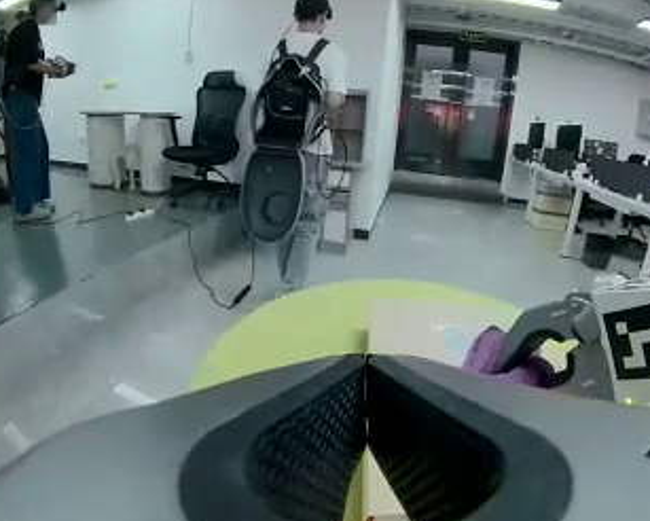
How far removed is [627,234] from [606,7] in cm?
262.0

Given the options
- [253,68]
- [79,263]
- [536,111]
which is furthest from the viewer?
[536,111]

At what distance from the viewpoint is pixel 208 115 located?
262.6 centimetres

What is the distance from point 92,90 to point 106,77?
302mm

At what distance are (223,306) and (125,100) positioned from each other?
272.6 centimetres

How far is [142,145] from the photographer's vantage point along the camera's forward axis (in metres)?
2.59

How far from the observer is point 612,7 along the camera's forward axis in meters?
1.85

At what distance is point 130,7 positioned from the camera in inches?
100.04

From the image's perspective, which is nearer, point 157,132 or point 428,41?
point 157,132

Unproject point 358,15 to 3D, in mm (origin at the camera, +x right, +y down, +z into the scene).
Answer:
(231, -1983, 2107)

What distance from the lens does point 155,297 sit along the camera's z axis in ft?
6.14

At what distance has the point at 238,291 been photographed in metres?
2.03

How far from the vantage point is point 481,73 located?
12.341 ft

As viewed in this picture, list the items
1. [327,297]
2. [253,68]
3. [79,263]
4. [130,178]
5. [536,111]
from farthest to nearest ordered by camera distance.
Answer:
[536,111] → [130,178] → [253,68] → [79,263] → [327,297]

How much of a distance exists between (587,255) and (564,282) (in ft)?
1.83

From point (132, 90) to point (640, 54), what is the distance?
22.239ft

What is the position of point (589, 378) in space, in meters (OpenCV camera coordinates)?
(0.214, 0.109, 0.213)

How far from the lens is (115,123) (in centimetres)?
275.3

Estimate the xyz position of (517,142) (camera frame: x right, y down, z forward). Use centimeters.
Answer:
(285.6, -167.7, 396.8)

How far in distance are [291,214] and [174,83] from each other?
2374mm

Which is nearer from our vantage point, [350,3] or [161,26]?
[350,3]

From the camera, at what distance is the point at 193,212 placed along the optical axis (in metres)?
2.40

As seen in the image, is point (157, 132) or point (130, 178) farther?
point (130, 178)
